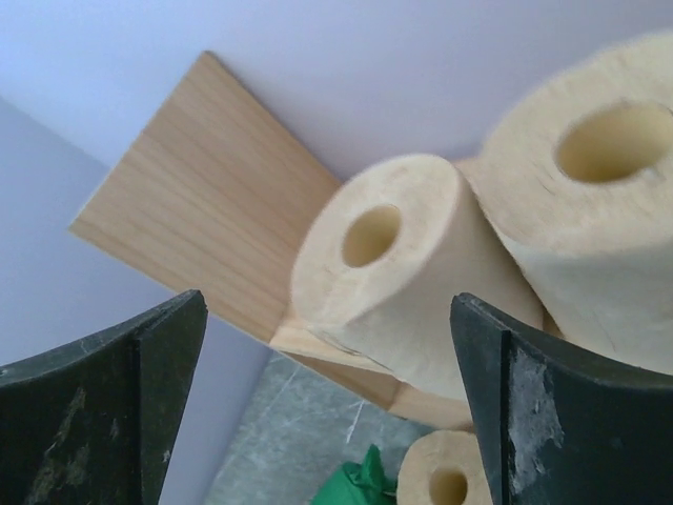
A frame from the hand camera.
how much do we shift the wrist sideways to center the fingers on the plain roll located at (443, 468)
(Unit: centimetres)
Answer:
10.1 to the right
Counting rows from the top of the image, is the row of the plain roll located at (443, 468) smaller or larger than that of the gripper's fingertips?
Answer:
larger
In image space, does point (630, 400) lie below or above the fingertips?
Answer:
below
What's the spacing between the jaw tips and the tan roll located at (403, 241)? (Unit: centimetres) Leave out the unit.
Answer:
6.2
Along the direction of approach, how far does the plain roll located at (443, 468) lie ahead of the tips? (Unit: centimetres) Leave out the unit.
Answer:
0.9
